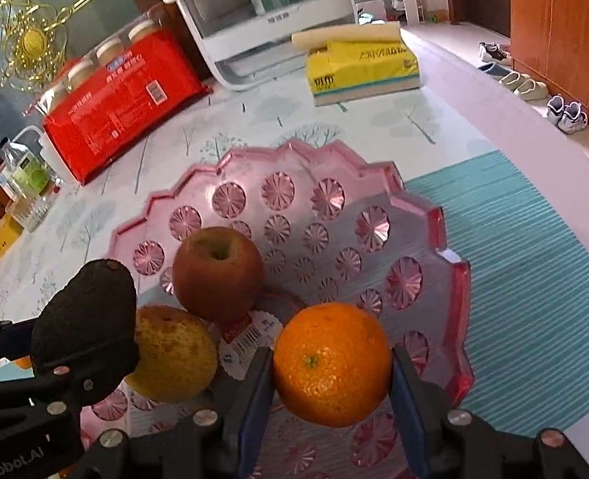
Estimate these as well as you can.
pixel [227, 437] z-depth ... 71mm
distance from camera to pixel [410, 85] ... 355mm
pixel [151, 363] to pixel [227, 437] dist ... 120mm
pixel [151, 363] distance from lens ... 169mm
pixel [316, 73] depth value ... 359mm
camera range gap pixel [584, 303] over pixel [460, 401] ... 50mm
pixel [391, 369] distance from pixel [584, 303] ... 174mm
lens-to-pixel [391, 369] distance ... 103mm
